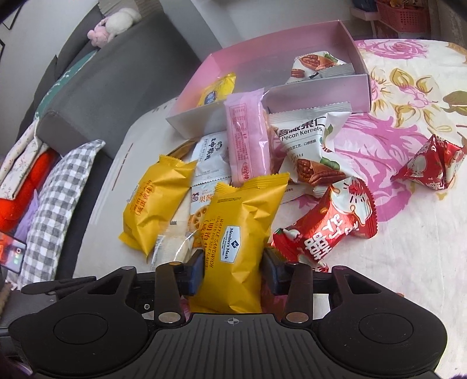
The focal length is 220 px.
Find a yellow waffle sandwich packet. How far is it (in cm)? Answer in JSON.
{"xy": [236, 245], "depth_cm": 11.8}
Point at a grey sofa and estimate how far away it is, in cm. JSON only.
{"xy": [102, 73], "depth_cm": 45.0}
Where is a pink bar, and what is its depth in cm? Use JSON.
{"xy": [248, 136], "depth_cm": 17.9}
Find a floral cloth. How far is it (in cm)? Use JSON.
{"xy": [409, 233], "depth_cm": 11.5}
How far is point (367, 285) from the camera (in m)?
0.069
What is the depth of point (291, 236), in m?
0.122
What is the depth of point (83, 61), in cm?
55.1
